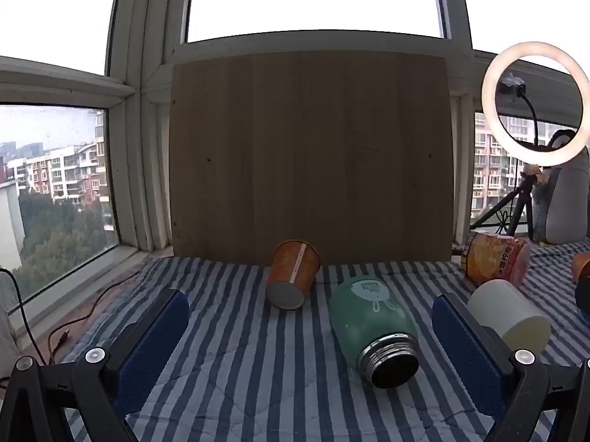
After releasing the white paper cup at (497,305), which way in the camera image should the wrist move to get to the green flask, right or left?
left
Tallying items from right to left across the image, does the small orange cup at (294,259) get tallied before the white paper cup at (497,305)?
no
Printing this photo line by line beginning at the top, would the small orange cup at (294,259) start printing later than the green flask?
no
By the rule that equal-sized things look smaller with distance, which of two equal-sized objects at these positions would seem largest, the small orange cup at (294,259) or the green flask?
the green flask
